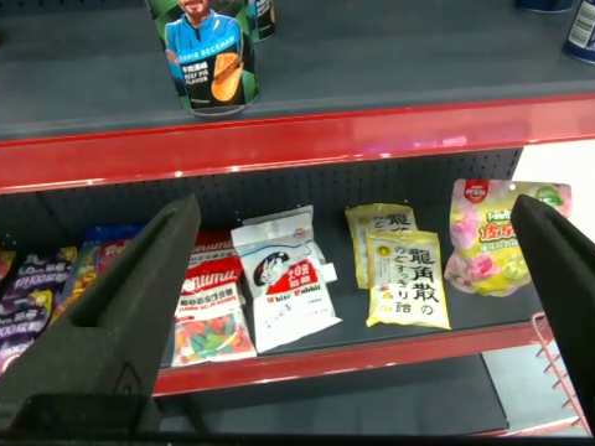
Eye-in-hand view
far object the spot at pixel (444,315) vs the spot at pixel (180,40): the spot at pixel (444,315)
depth to the spot at pixel (200,379): 0.64 m
greater camera distance (the spot at pixel (423,165), the spot at pixel (474,325)): the spot at pixel (423,165)
the spot at pixel (6,311) range from camera: 0.72 m
depth at the spot at pixel (89,171): 0.34 m
straight-line distance the spot at pixel (6,311) to the spot at pixel (89,171): 0.53 m
direct distance the spot at pixel (180,40)–the spot at pixel (423,165): 0.60 m
true distance the spot at pixel (474,325) to the spot at pixel (444,315): 0.05 m
